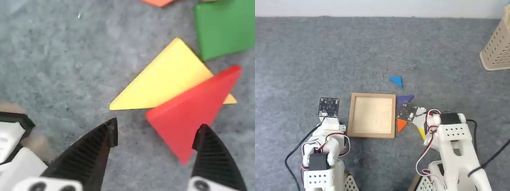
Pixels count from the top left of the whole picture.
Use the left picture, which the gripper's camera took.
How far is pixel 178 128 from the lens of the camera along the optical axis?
13.2 cm

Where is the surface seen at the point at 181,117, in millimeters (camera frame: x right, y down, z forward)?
(36, 15, 128)

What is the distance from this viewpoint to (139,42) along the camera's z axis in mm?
121

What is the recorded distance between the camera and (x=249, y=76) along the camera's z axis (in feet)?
0.439

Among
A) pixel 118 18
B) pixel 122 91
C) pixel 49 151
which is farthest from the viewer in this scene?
pixel 49 151

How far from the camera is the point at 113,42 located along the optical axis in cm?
12.1

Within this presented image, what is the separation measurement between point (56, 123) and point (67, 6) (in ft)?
0.285

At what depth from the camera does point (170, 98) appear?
0.129 meters

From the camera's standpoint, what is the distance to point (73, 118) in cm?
14.4

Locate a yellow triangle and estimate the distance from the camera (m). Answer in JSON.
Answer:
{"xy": [167, 83], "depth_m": 0.124}

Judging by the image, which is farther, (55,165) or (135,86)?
(135,86)

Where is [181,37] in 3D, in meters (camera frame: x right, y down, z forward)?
(0.033, -0.039, 0.120)

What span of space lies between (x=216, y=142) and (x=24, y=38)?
0.135 metres

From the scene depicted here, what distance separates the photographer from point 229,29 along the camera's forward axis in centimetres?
11.1

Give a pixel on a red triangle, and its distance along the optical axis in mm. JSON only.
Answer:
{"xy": [191, 115], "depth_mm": 128}

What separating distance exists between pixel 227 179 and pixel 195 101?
2.18 inches

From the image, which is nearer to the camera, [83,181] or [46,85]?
[83,181]

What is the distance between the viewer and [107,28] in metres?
0.117

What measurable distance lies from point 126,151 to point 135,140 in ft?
0.044
